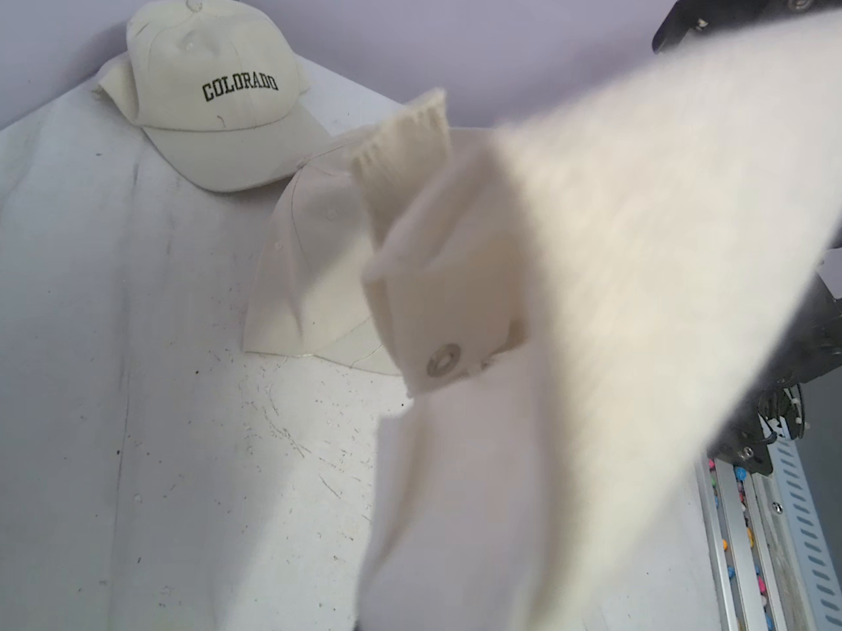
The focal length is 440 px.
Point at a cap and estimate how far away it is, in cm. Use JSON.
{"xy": [207, 79], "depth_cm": 43.7}
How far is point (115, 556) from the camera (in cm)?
25.4
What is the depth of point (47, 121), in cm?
41.6
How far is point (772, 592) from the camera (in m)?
0.378
